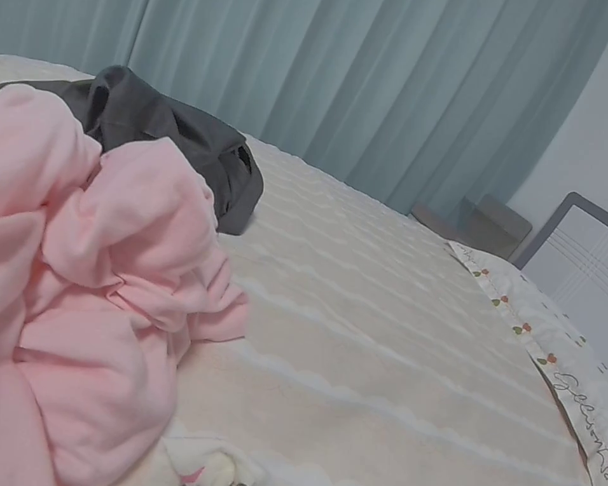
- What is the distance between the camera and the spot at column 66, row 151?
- Maybe 9.8 cm.
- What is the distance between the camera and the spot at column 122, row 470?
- Maybe 8.6 cm.
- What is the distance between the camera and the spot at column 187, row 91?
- Maybe 116.0 cm.
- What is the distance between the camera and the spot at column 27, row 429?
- Maybe 6.1 cm.
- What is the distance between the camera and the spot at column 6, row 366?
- Maybe 7.1 cm.
